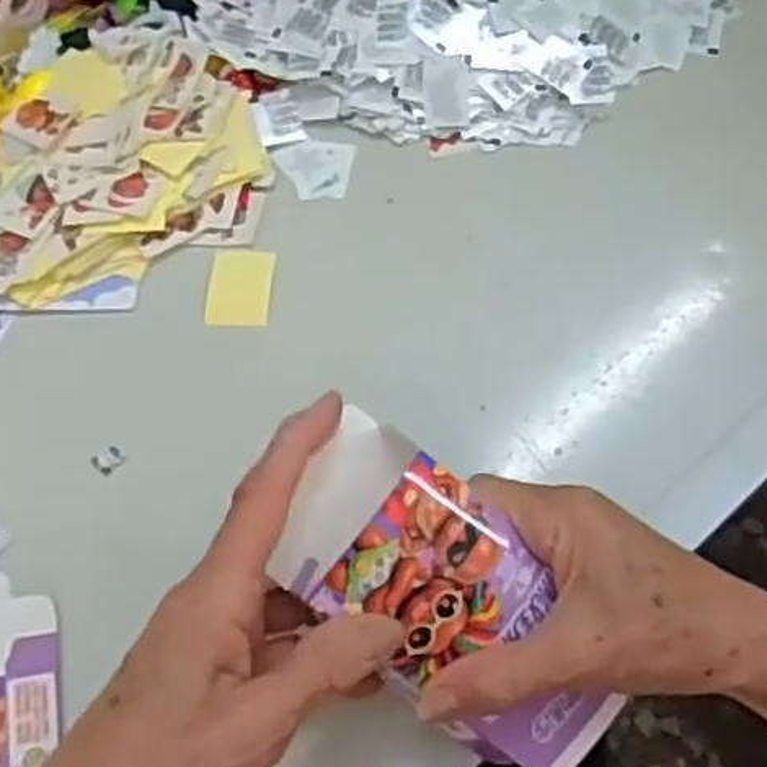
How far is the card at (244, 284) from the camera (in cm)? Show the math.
Opposite edges: (239, 249), (239, 327)
Physical size ~ 3.8 cm
Apparent size = 327 - 249 = 78 px
Focal length ~ 970 px
Depth = focal length * physical size / apparent size = 970 * 3.8 / 78 = 47.3 cm
